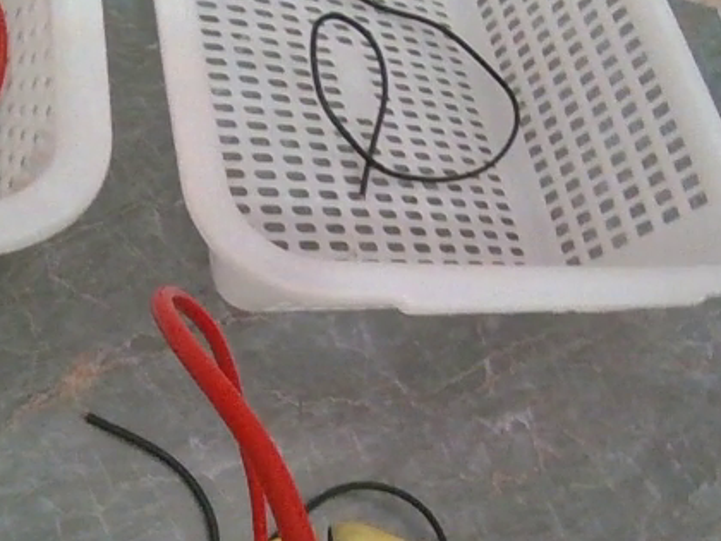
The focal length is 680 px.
Operator: Which one is more distant from the lens: the surface at (395,179) or the surface at (199,258)?
Robot: surface at (395,179)
Operator: Now determine: the surface at (4,533) or the surface at (411,100), which is farther from the camera?
Robot: surface at (411,100)
Operator: Find the distance between the surface at (373,208) and the camera. (Unit: centimetres) Roughly is fine.
Robot: 35
